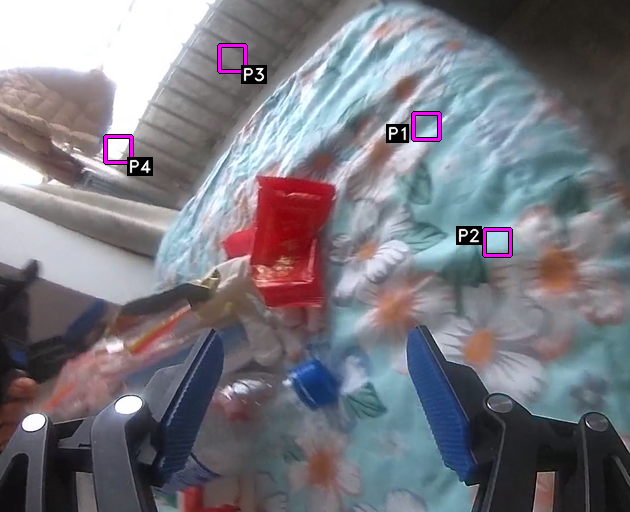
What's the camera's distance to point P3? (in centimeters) Maybe 201.3 cm.
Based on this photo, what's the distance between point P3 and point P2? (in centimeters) roughly 234.7 cm
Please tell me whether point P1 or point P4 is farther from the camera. The more distant is point P4.
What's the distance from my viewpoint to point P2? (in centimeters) About 15.1 cm from the camera.
